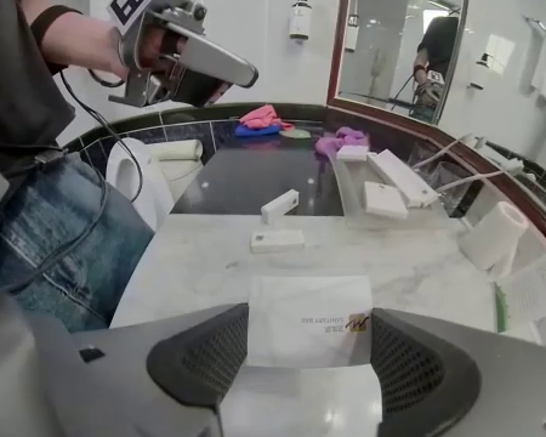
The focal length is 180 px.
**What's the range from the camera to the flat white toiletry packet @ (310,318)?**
Maybe 3.6 inches.

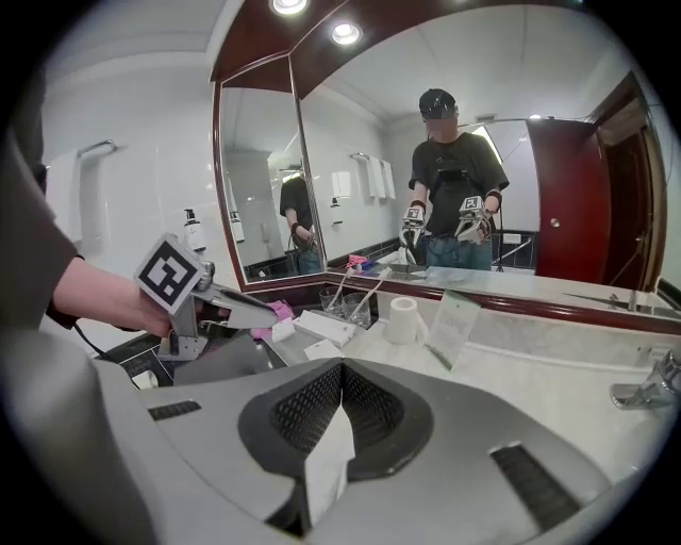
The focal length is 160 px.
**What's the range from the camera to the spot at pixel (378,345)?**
Maybe 15.1 inches.

